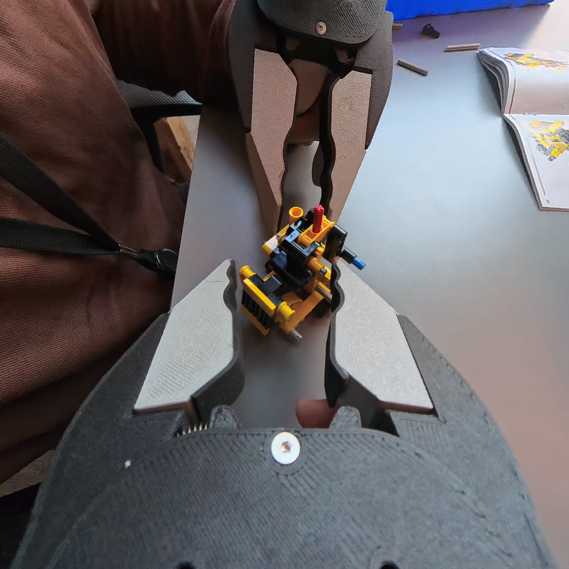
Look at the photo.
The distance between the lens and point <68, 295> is 16 centimetres.
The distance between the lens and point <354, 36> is 13 centimetres.
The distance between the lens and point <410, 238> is 19 centimetres.
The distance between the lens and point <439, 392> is 7 centimetres.
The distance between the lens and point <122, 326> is 19 centimetres.
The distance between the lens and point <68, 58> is 16 centimetres.
